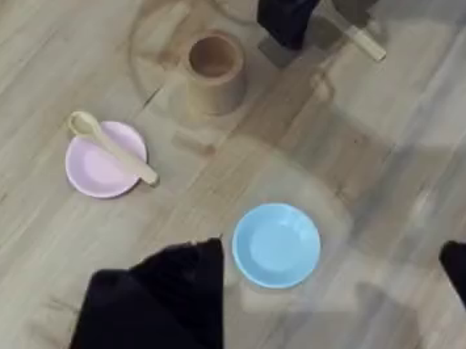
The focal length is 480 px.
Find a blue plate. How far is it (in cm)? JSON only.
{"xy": [276, 243], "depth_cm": 43.8}
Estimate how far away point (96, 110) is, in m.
0.49
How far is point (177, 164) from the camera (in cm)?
46.8
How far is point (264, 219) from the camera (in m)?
0.44
